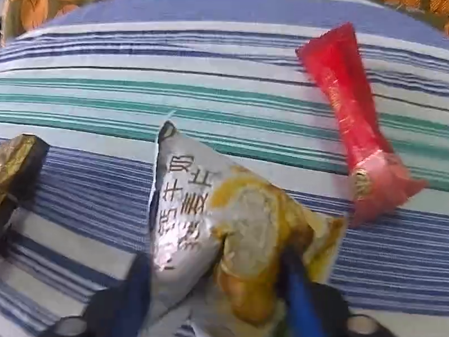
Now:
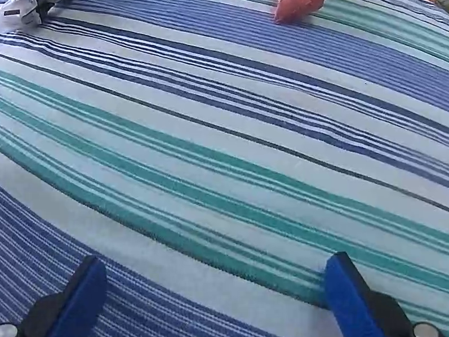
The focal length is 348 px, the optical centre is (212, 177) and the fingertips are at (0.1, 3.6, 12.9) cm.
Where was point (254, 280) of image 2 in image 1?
out of view
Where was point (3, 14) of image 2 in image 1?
out of view
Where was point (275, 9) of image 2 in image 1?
[344, 190]
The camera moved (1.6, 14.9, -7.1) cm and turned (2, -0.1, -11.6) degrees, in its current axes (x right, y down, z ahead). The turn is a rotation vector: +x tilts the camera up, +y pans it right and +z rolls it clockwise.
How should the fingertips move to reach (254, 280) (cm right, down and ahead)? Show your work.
Match in image 1: out of view, so can't triangulate
Depth ≈ 11.8 cm
Right of the camera = (x − centre x) × depth / focal length = (254 − 212) × 11.8 / 348 = 1.4 cm
Down from the camera = (y − centre y) × depth / focal length = (280 − 177) × 11.8 / 348 = 3.5 cm
From the fingertips = (right, down, depth) − fingertips = (1.4, 3.5, 11.8) − (0.1, 3.6, 12.9) = (1.3, -0.1, -1.1) cm
Would the fingertips close on that exact spot? yes
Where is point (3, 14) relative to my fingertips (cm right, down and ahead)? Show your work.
Match in image 1: out of view, so can't triangulate
Depth ≈ 21.1 cm
Right of the camera ≈ -16.2 cm
Down from the camera ≈ -12.6 cm
From the fingertips = (right, down, depth) − fingertips = (-16.2, -12.6, 21.1) − (0.1, 3.6, 12.9) = (-16.3, -16.2, 8.2) cm
Would the fingertips close on that exact spot? no
